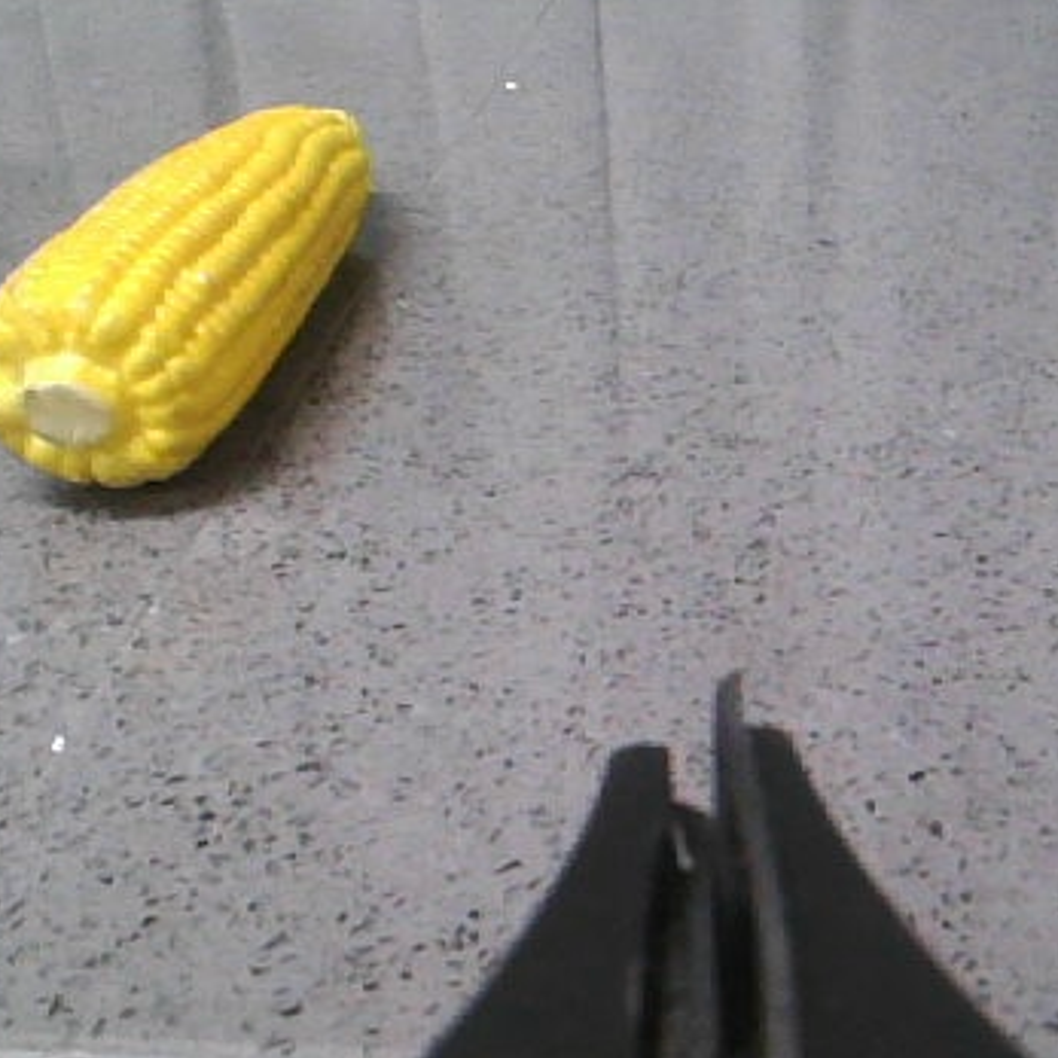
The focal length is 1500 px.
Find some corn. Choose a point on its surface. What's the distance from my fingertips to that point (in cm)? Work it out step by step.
Where the fingertips would meet: at (715, 855), depth ≈ 11.7 cm
Corn: at (132, 333), depth ≈ 28.6 cm
Ahead = object depth - fingertip depth = 28.6 - 11.7 = 16.9 cm
Right of the fingertips ≈ -10.6 cm
Down from the fingertips ≈ -5.3 cm
Distance = √(ahead² + right² + down²) = √(16.9² + (-10.6)² + (-5.3)²) = 20.6 cm
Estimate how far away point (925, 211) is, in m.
0.438
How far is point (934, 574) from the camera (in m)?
0.277
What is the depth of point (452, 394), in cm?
34.4
